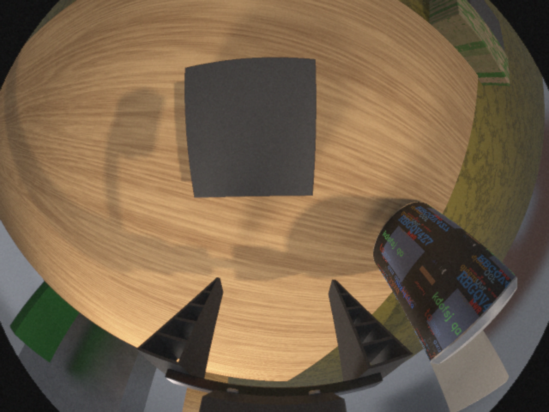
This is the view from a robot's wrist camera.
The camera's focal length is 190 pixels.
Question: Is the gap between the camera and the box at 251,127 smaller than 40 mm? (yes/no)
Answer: No.

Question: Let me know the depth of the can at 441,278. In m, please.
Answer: Roughly 0.065 m.

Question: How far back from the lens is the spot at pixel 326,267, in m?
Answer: It's roughly 0.149 m from the lens.

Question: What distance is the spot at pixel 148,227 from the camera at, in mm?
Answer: I'd estimate 131 mm.

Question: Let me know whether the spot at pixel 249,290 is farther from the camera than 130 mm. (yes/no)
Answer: Yes.

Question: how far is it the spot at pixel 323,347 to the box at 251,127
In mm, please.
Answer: Best guess: 308 mm.

